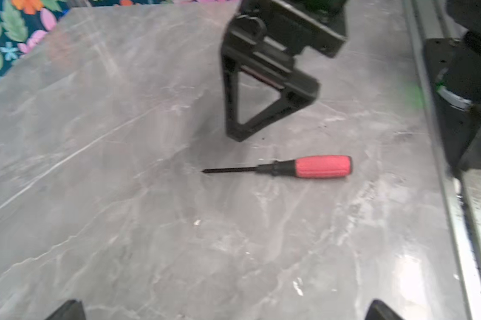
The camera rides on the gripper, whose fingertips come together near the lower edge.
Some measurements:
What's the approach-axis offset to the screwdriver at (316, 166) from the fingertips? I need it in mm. 197 mm from the fingertips.
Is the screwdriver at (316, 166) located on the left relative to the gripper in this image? nope
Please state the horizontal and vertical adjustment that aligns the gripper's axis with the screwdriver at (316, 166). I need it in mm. Shift 91 mm right and 59 mm down.
